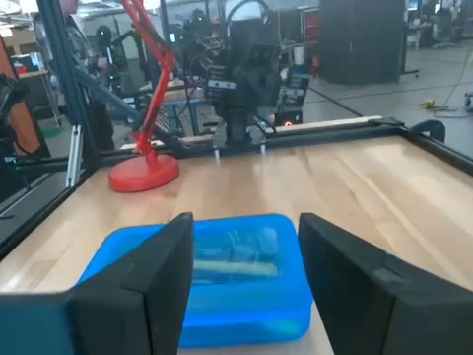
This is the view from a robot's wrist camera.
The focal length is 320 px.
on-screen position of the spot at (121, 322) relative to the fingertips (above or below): below
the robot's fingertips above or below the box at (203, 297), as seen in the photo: above
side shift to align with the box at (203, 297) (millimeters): left 26
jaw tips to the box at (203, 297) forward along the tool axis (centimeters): 11.6
